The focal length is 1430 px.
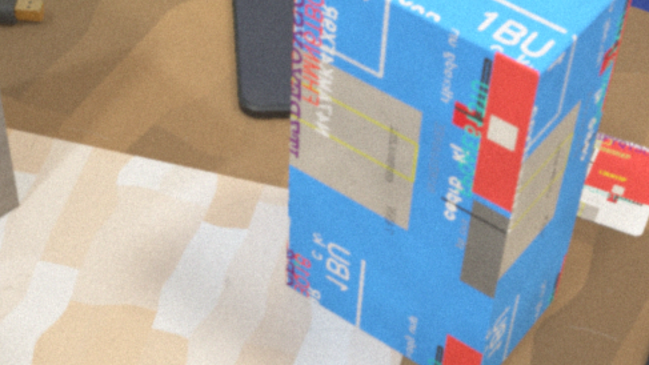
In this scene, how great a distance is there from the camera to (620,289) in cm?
58.4

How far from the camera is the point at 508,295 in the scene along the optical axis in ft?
1.683

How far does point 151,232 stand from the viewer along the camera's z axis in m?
0.595

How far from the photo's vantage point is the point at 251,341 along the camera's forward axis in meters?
0.558

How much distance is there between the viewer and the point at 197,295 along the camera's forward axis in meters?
0.573

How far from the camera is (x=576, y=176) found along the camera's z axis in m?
0.514

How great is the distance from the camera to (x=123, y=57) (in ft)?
2.195

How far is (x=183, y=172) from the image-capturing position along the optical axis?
0.619 meters

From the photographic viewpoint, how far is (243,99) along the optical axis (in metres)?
0.642
